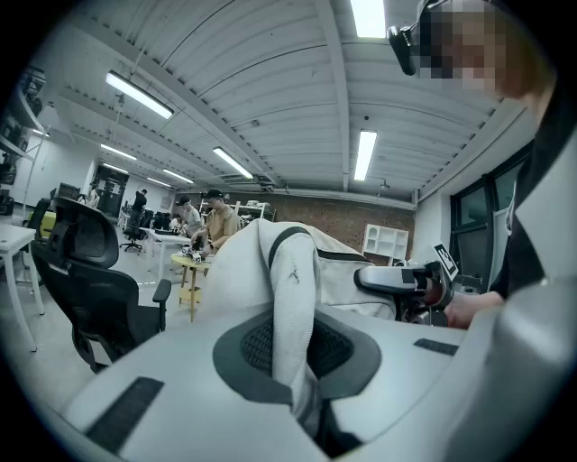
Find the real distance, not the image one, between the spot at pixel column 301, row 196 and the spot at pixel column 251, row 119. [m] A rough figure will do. 2.5 metres
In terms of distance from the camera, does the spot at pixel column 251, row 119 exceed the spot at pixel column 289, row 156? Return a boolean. false
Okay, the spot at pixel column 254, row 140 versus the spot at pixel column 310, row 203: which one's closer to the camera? the spot at pixel column 254, row 140
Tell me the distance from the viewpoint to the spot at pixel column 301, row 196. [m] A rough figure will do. 4.0 metres
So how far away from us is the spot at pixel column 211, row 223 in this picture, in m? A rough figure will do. 1.6 metres
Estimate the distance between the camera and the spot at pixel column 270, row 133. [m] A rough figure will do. 2.1 metres
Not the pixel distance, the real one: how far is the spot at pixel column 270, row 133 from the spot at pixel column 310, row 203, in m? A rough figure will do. 2.3 metres
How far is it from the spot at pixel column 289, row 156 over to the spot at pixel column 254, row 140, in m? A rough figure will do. 0.8 metres
